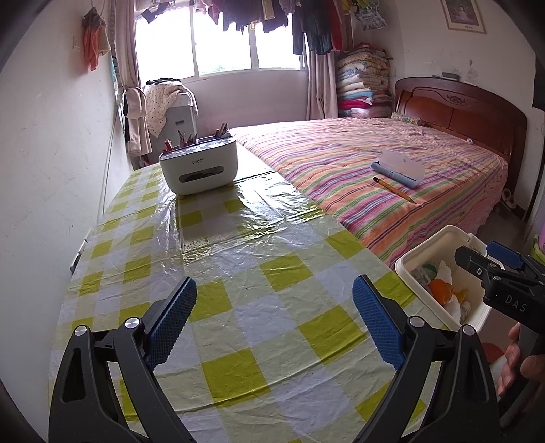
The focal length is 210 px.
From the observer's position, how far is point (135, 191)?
2.015 ft

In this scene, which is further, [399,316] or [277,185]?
[277,185]

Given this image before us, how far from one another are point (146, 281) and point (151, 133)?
1890 millimetres

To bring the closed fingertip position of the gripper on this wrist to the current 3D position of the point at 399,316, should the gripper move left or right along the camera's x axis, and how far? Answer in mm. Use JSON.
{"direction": "right", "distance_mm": 55}

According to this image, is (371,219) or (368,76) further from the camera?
(368,76)

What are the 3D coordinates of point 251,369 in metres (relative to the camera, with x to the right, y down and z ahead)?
(-0.022, 0.145, 0.171)

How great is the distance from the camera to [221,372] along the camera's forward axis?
16.8 cm

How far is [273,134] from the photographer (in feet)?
3.531

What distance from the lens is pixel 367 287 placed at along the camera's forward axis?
0.324 feet

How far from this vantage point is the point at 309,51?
2.007m

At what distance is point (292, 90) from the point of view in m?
2.483

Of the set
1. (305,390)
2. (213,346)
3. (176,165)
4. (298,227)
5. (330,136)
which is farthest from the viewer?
(330,136)

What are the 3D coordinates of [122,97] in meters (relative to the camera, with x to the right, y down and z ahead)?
(-1.133, -0.944, 1.052)

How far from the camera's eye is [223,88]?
2.180 metres

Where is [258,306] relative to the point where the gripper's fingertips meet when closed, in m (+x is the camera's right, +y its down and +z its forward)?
(-0.018, 0.065, 0.109)

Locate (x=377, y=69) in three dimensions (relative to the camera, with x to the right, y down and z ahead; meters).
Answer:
(1.325, -1.966, 1.892)

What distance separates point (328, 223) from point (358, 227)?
0.206 feet

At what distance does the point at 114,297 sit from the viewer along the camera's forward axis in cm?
24.7

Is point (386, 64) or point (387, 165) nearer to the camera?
point (387, 165)

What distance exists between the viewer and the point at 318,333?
20.1cm

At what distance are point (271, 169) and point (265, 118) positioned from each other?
2.318m

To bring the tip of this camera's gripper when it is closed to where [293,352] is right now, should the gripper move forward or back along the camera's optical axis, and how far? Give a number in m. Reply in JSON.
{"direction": "forward", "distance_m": 0.055}

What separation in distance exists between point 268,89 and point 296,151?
2.212m

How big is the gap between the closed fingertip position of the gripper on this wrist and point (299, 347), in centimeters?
11.4

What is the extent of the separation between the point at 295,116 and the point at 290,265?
289.0 centimetres

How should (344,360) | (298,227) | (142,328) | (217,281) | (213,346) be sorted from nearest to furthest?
(142,328) < (344,360) < (213,346) < (217,281) < (298,227)

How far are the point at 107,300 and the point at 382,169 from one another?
678 mm
